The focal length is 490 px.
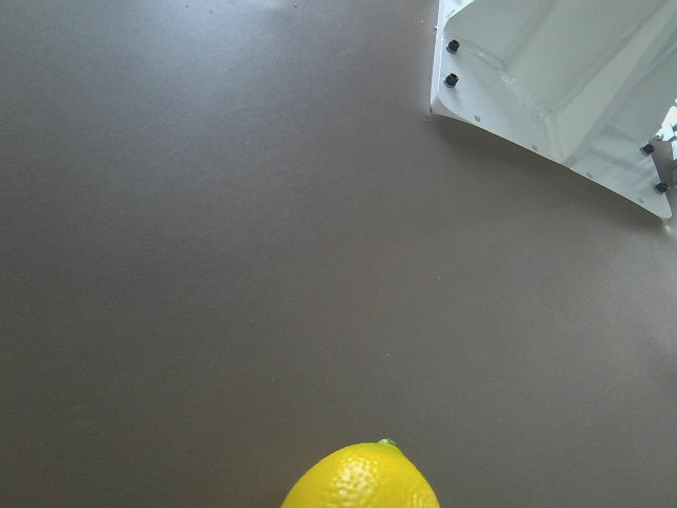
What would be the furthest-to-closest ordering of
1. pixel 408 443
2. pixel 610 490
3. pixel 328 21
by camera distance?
pixel 328 21, pixel 610 490, pixel 408 443

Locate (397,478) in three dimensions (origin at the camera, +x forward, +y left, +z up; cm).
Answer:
(17.6, -2.1, -7.9)

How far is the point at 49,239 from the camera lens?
0.761 ft

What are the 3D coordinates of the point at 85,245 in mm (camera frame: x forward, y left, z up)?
(237, 122, 6)

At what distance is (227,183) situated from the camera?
0.955 ft

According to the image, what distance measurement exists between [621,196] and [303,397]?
38.4 cm

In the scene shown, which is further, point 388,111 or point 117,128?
point 388,111

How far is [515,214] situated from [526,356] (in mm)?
123

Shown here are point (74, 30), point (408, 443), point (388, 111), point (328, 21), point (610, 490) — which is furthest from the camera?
point (328, 21)

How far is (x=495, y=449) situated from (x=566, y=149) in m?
0.28

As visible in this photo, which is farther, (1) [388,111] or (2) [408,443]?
(1) [388,111]

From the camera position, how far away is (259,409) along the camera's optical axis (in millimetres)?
228

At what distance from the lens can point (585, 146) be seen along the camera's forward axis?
41.3 cm

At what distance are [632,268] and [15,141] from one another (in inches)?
17.46

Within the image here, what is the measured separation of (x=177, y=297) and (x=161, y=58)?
177 millimetres

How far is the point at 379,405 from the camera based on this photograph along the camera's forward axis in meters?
0.25

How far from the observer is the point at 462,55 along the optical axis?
0.46m

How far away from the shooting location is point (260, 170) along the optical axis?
30.6cm

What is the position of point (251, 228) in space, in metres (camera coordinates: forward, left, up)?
(0.280, 0.050, 0.016)

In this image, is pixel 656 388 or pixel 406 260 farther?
pixel 656 388

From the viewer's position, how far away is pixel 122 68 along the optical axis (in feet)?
1.01

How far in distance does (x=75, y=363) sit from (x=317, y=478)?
0.373ft

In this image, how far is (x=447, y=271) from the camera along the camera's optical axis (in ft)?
1.06
